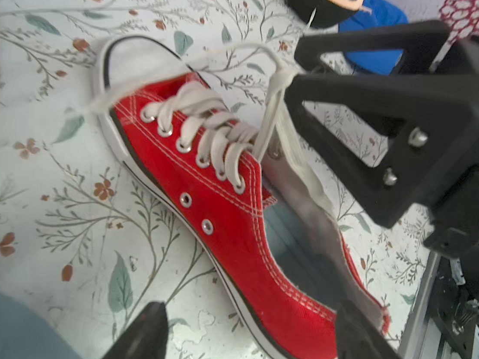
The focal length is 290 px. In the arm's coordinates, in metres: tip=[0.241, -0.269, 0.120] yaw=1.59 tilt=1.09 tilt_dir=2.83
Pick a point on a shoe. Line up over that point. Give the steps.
Shoe: at (253, 204)
Where the gripper would land: (161, 321)
Error right in the picture ~ 0.015 m
Error up in the picture ~ 0.048 m
Picture right, in the arm's axes = (cos(yaw), sin(yaw)) = (cos(1.59), sin(1.59)) = (-0.019, 1.000)
Picture up, in the arm's axes = (-sin(yaw), cos(yaw)) = (-1.000, -0.019)
Move = error right * picture right + error up * picture up = 0.015 * (-0.019, 1.000) + 0.048 * (-1.000, -0.019) = (-0.048, 0.014) m
Target = tip + move = (0.241, -0.269) + (-0.048, 0.014) = (0.193, -0.255) m
Length of the move = sqrt((-0.048)**2 + 0.014**2) = 0.050 m
Lined up to begin with (within 0.02 m)? 0.050 >= 0.02, so no
